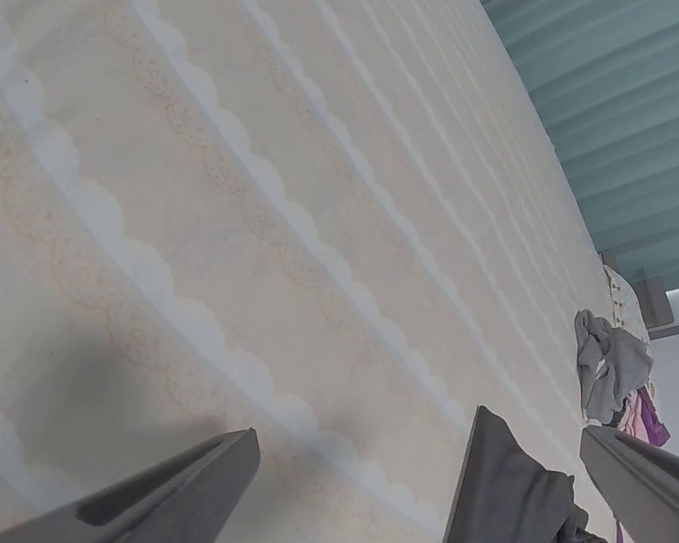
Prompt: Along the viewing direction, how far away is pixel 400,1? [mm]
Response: 374 mm

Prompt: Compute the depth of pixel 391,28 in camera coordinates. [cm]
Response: 33.1 cm

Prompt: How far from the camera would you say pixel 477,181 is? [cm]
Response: 37.7 cm

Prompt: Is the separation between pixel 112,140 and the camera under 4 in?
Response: no

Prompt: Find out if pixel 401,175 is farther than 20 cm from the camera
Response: yes

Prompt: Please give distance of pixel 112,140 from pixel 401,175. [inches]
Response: 7.8 in

